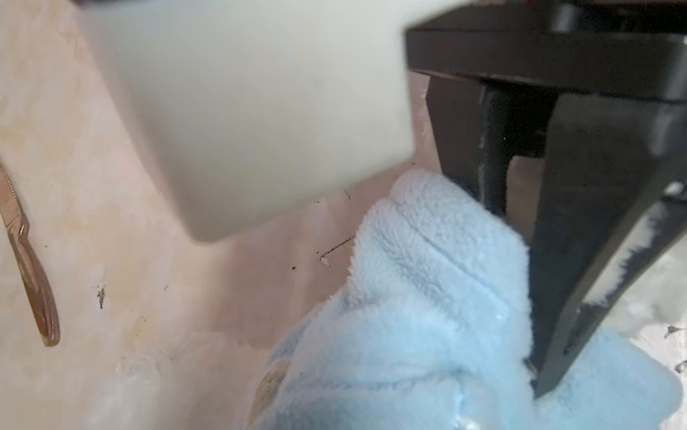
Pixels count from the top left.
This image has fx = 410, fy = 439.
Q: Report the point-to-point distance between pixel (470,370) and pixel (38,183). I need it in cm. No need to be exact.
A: around 41 centimetres
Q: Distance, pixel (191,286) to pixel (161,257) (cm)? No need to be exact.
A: around 3 centimetres
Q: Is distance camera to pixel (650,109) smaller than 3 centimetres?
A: no
